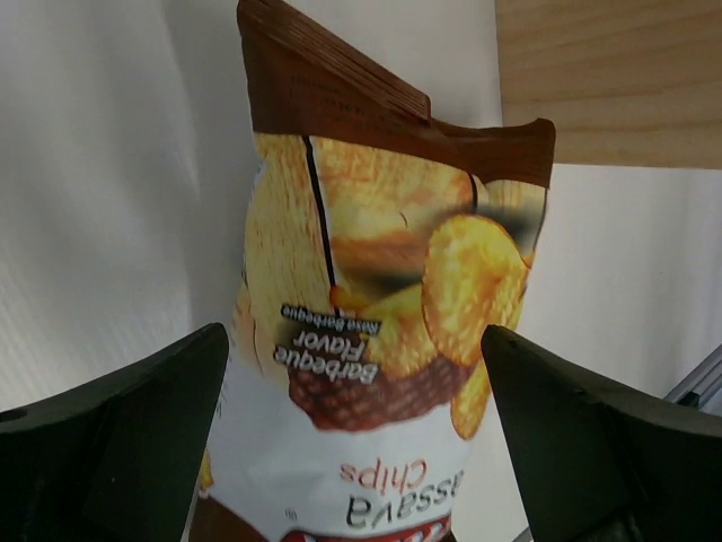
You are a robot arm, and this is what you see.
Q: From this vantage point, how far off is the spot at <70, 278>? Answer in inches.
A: approx. 6.9 in
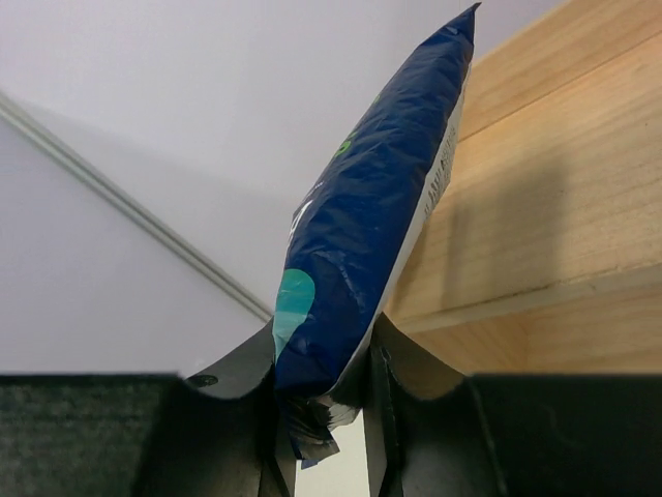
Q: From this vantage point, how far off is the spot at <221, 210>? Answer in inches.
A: approx. 31.1 in
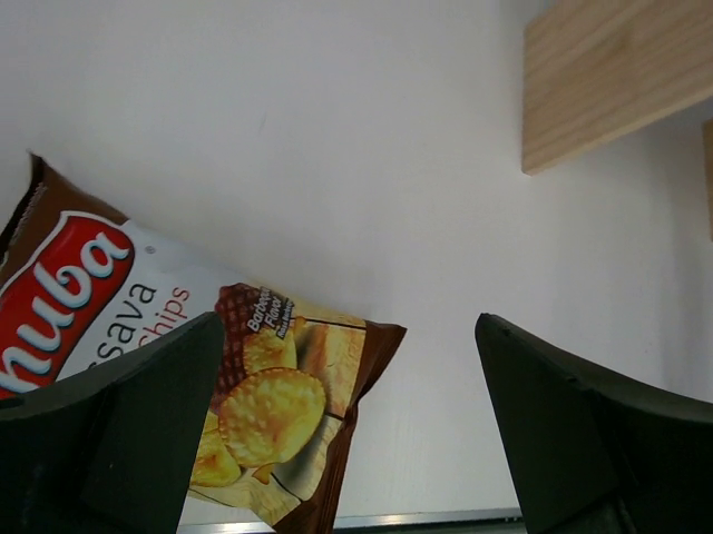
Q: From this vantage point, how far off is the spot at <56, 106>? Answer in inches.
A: approx. 12.2 in
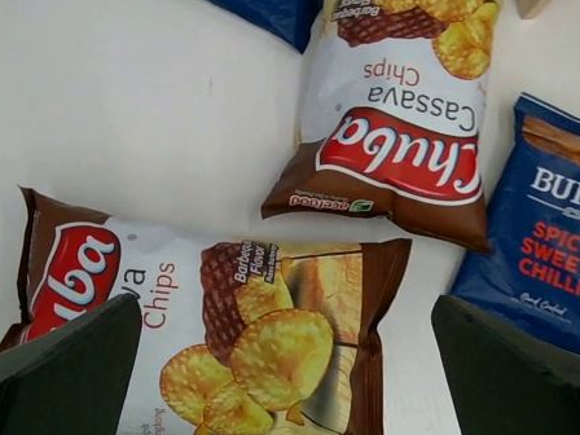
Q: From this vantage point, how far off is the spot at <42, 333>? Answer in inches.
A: approx. 12.0 in
